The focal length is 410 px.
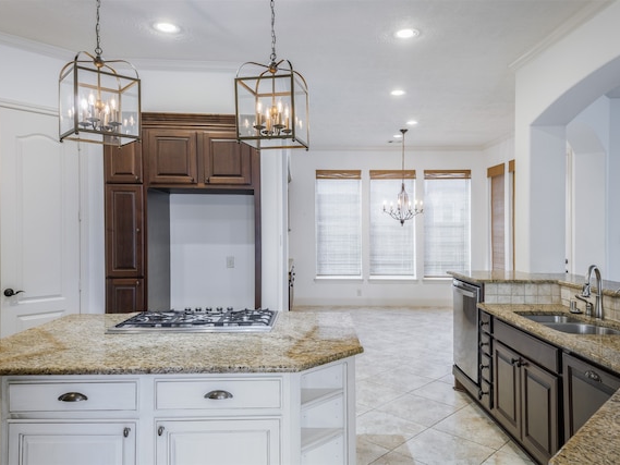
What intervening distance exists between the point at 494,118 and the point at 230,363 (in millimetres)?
5303

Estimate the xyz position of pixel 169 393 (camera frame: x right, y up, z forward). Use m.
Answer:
(-0.56, -0.65, 1.67)

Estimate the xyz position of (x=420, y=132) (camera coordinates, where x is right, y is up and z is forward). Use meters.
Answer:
(1.72, 1.57, 6.46)

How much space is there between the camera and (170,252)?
382 centimetres

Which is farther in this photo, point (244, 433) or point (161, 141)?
point (161, 141)

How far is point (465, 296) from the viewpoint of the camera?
137 inches

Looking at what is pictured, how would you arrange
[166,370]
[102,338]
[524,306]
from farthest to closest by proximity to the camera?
[524,306]
[102,338]
[166,370]

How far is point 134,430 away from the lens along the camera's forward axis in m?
1.67

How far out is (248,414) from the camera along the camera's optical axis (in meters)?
1.67

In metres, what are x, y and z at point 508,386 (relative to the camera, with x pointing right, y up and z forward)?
(1.32, -1.02, 2.74)

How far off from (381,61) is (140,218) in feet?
8.26

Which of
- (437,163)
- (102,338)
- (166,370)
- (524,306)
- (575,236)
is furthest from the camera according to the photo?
(437,163)

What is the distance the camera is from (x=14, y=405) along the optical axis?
1.69 meters

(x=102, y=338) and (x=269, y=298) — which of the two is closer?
(x=102, y=338)

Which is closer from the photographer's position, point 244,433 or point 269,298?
point 244,433

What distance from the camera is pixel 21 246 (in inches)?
131

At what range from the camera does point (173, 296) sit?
386 cm

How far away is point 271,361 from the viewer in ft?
5.53

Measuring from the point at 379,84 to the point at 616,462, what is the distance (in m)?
3.98

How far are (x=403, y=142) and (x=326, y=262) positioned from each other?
2.58m

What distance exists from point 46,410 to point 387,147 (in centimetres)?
675

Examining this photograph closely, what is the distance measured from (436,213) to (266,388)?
6.58m

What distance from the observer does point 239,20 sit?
9.88 feet
